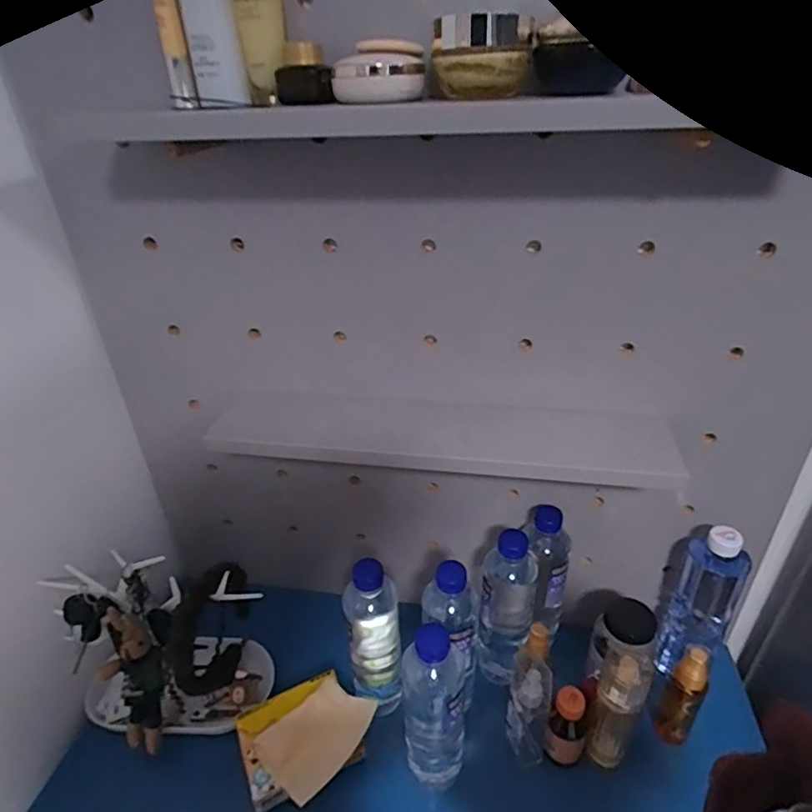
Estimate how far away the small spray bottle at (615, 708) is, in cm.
55.4
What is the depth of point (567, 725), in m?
0.57
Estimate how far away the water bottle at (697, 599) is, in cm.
62.4
